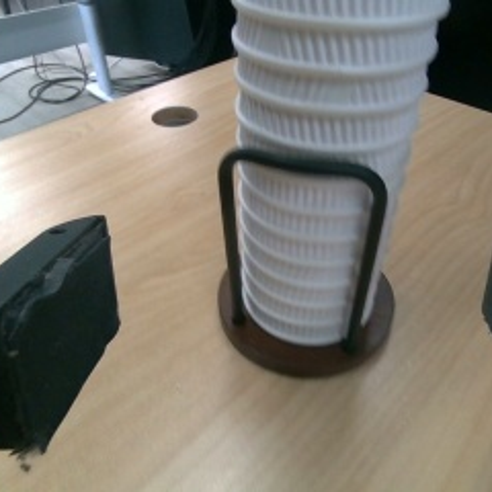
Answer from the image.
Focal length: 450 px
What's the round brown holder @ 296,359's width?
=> 7.1 centimetres, roughly.
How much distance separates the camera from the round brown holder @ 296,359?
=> About 24.0 centimetres from the camera.
